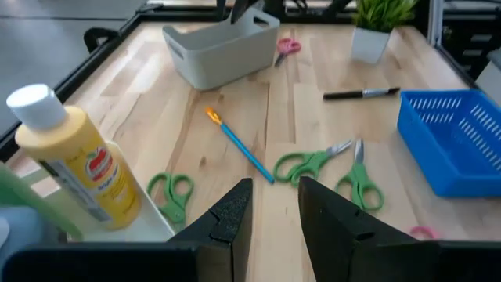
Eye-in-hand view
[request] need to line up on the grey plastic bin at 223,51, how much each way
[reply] 60 millimeters left and 55 millimeters up.
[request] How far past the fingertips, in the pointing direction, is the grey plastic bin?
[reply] About 349 millimeters.
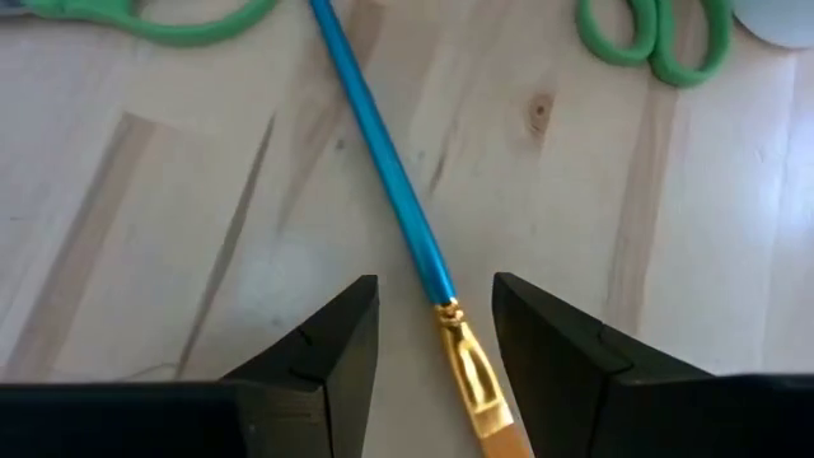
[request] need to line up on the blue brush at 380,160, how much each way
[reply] 17 millimeters left and 30 millimeters up.
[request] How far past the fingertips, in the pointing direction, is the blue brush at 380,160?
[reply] About 34 millimeters.
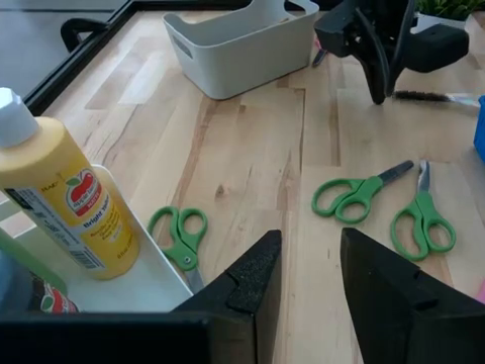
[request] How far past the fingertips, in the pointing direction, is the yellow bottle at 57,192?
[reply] About 86 millimeters.
